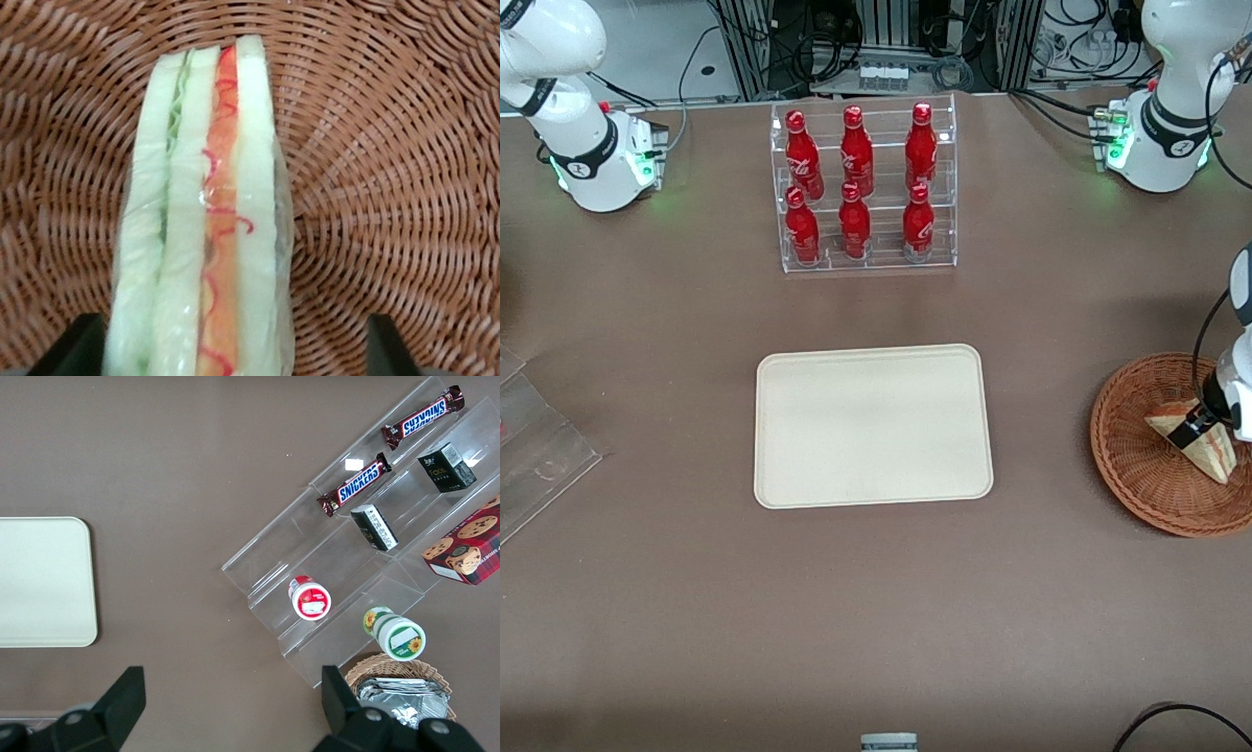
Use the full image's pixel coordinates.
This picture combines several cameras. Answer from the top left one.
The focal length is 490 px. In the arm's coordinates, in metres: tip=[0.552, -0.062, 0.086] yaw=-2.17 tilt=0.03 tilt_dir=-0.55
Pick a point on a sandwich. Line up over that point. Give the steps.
Sandwich: at (200, 264)
Where the gripper would land: (239, 326)
Error right in the picture ≈ -0.009 m
Error up in the picture ≈ 0.029 m
Picture right, in the arm's axes = (cos(yaw), sin(yaw)) = (cos(-2.17), sin(-2.17)) = (-0.564, -0.826)
Picture up, in the arm's axes = (-sin(yaw), cos(yaw)) = (0.826, -0.564)
Move = error right × picture right + error up × picture up = -0.009 × (-0.564, -0.826) + 0.029 × (0.826, -0.564) = (0.029, -0.009) m
Target = tip + move = (0.552, -0.062) + (0.029, -0.009) = (0.581, -0.071) m
Distance to move = √(0.029² + (-0.009)²) = 0.030 m
Lined up already (within 0.02 m)? 0.030 ≥ 0.02, so no
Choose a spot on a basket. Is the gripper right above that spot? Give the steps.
Basket: at (461, 151)
Where the gripper would land: (239, 326)
Error right in the picture ≈ 0.099 m
Error up in the picture ≈ 0.052 m
Picture right, in the arm's axes = (cos(yaw), sin(yaw)) = (cos(-2.17), sin(-2.17)) = (-0.564, -0.826)
Picture up, in the arm's axes = (-sin(yaw), cos(yaw)) = (0.826, -0.564)
Move = error right × picture right + error up × picture up = 0.099 × (-0.564, -0.826) + 0.052 × (0.826, -0.564) = (-0.013, -0.111) m
Target = tip + move = (0.552, -0.062) + (-0.013, -0.111) = (0.539, -0.173) m
Distance to move = √((-0.013)² + (-0.111)²) = 0.112 m
Lined up (within 0.02 m)? 0.112 ≥ 0.02, so no
